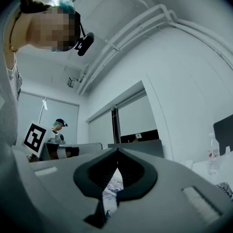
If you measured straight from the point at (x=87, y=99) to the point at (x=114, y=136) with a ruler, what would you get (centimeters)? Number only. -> 195.9
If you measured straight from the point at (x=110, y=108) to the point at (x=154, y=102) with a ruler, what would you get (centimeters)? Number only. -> 100.8
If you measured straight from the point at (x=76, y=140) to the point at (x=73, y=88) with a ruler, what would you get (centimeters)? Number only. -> 187.5
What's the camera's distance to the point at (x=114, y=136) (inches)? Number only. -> 50.7
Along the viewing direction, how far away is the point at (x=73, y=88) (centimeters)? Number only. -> 225.1
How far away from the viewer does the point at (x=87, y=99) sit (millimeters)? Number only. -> 2534
